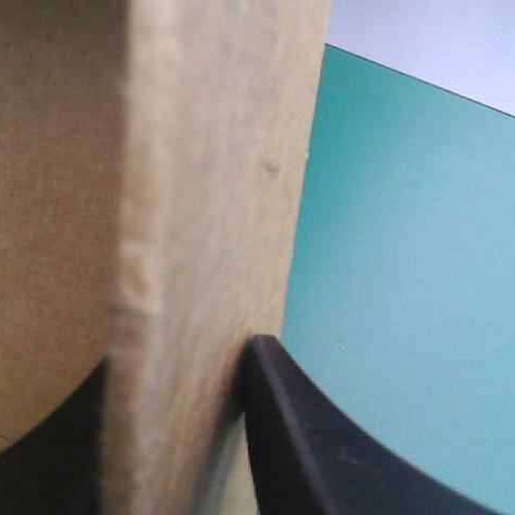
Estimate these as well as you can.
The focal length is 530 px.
side-to-side offset of the smooth teal-green cover located at (x=411, y=322) from fingertips
In m, please. Return JSON. Use signs: + is right.
Answer: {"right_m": 0.166}
What distance along the pointing axis separates the jaws from the smooth teal-green cover located at (x=411, y=322) in m? Return JSON.
Answer: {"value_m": 0.256}
